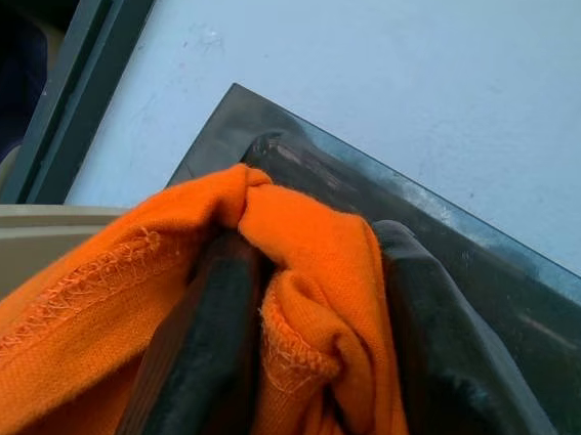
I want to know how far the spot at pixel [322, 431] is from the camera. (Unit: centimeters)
6.5
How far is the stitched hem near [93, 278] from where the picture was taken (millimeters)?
71
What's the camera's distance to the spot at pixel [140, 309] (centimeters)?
7.7
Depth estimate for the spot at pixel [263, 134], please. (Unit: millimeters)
337
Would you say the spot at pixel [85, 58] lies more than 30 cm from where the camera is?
yes
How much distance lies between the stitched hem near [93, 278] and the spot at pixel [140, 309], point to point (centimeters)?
1.1
